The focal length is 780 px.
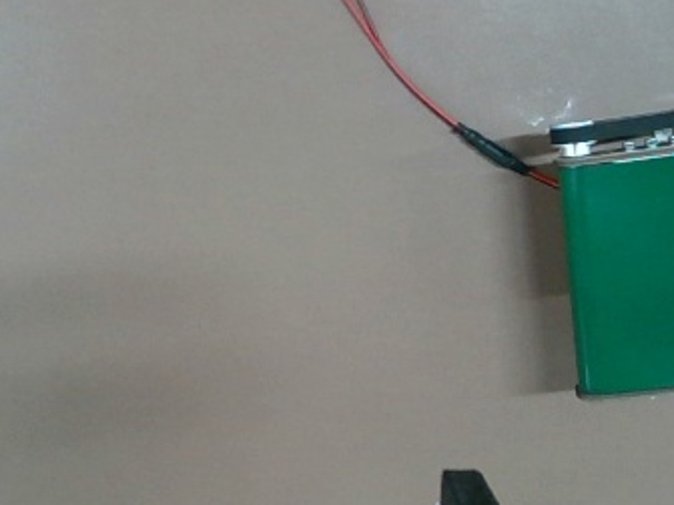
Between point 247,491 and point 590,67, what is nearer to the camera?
point 590,67

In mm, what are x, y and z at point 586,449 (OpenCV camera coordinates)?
(183, 145, 603)

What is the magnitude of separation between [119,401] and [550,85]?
1.284 ft

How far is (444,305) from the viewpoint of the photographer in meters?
0.579

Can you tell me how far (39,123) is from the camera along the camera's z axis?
544 millimetres

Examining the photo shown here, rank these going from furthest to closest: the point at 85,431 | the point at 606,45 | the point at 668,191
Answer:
the point at 85,431
the point at 606,45
the point at 668,191

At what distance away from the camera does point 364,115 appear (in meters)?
0.552

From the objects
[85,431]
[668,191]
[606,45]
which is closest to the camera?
[668,191]

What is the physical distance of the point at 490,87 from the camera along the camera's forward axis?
1.808ft

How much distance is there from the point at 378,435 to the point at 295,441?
6.2 centimetres

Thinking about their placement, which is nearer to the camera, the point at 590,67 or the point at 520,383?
the point at 590,67

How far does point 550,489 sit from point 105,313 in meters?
0.358

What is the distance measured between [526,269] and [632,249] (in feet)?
0.284

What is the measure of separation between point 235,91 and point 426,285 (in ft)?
0.645

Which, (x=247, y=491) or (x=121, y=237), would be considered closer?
(x=121, y=237)

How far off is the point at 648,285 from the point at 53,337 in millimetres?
417

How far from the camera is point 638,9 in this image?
0.544 m

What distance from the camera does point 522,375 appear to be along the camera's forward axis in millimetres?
591

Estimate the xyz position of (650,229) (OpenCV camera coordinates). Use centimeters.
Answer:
(19.5, -1.5, 50.4)

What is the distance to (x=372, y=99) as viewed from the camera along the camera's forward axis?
550 mm

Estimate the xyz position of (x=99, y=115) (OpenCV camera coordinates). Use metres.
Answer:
(-0.172, -0.099, 0.545)

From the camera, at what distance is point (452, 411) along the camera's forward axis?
23.41 inches

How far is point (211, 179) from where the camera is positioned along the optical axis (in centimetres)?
55.6
